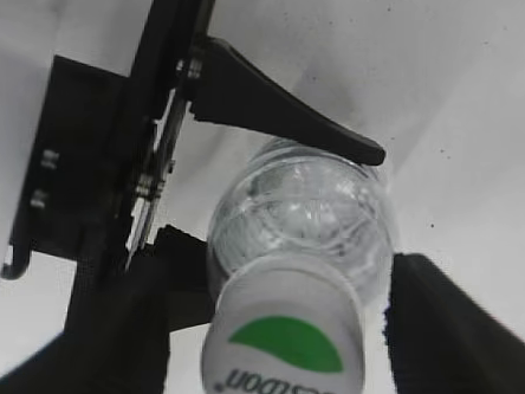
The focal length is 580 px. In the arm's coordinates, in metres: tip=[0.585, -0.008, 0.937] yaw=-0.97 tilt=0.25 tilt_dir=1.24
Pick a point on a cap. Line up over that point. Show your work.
Cap: at (279, 355)
Going straight down, the gripper lands at: (279, 300)
Gap right in the image ~ 0.003 m
Gap up in the image ~ -0.002 m
Image right, in the arm's axes = (cos(yaw), sin(yaw)) = (cos(-0.97), sin(-0.97)) = (0.565, -0.825)
Image up, in the arm's axes = (-sin(yaw), cos(yaw)) = (0.825, 0.565)
Move = gap right * image right + gap up * image up = 0.003 * (0.565, -0.825) + (-0.002) * (0.825, 0.565) = (0.000, -0.004) m
Target = tip + move = (0.585, -0.008) + (0.000, -0.004) = (0.585, -0.012) m
Distance to move = sqrt(0.000**2 + (-0.004)**2) = 0.004 m
Lined up before moving (within 0.02 m)? 0.004 < 0.02, so yes
